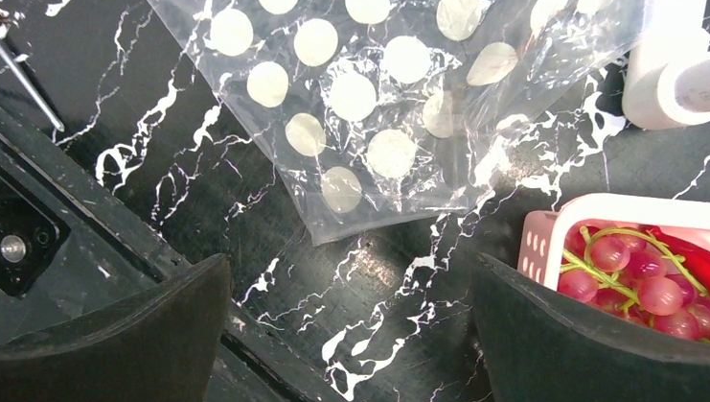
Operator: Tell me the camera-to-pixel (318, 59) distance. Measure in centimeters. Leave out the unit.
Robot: 26.6
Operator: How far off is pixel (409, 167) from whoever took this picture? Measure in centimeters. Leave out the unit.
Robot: 26.3
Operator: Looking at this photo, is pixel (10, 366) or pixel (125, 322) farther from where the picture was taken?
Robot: pixel (125, 322)
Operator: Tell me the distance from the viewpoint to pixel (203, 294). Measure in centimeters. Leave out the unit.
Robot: 12.2
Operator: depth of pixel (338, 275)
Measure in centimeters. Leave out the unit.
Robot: 27.4
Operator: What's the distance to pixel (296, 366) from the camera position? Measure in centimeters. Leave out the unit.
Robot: 28.5
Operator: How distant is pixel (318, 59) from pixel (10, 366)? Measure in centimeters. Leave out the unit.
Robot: 24.1
